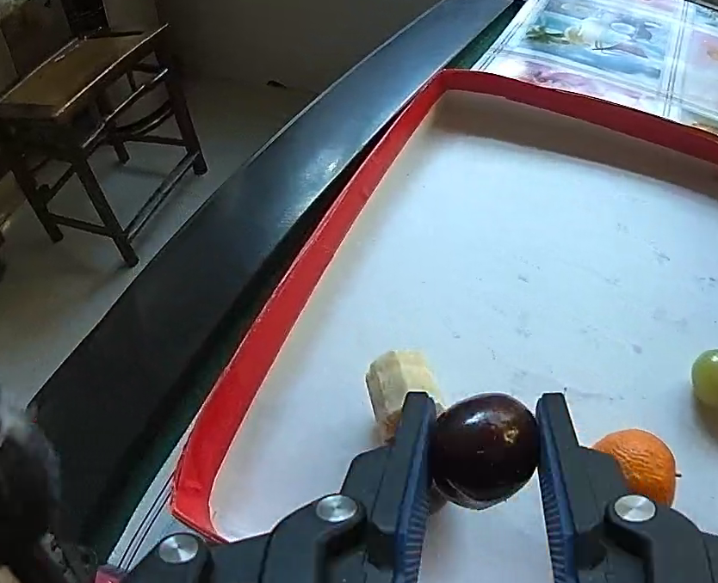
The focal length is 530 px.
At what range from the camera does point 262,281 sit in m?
0.25

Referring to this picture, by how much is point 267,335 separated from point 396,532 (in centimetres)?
14.0

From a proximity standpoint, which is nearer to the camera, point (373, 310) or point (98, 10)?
point (373, 310)

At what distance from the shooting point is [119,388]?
8.72 inches

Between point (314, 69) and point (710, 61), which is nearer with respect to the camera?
point (710, 61)

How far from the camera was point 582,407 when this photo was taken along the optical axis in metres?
0.19

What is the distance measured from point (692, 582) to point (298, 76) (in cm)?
175.4

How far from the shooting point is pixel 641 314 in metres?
0.21

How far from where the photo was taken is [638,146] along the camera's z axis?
27.6 centimetres

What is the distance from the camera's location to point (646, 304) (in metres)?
0.22

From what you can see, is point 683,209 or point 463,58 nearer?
point 683,209

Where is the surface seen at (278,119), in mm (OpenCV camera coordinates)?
(-274, -540, 1625)

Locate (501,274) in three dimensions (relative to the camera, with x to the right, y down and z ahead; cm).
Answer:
(6.5, -0.8, 23.7)

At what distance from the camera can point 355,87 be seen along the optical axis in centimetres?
35.3

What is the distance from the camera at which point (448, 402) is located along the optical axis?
201mm

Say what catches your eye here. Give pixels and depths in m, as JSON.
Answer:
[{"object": "glossy dark red fruit", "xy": [482, 451], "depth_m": 0.100}, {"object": "wooden chair", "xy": [69, 93], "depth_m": 0.992}, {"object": "green grape", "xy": [716, 377], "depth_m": 0.172}]

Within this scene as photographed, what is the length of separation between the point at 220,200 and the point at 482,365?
0.566 feet

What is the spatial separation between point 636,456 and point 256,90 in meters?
1.83
